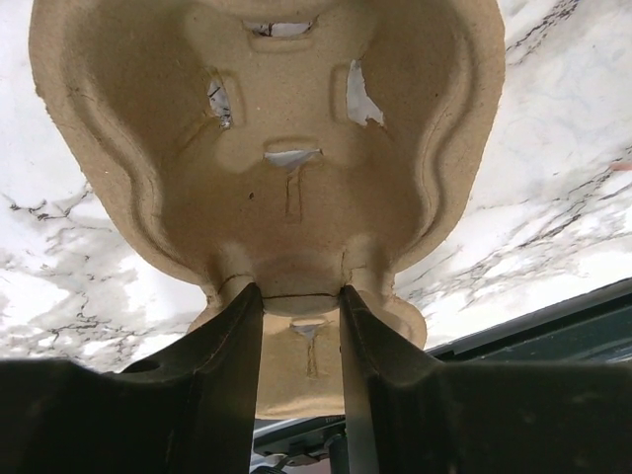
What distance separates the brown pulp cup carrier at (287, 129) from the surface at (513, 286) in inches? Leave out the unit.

6.5

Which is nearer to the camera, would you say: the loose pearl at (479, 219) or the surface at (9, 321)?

No loose pearl visible.

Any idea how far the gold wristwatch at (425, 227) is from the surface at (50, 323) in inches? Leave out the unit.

Not in frame.

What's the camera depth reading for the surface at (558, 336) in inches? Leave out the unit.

10.5

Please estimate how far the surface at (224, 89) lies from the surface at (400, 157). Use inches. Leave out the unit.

2.3

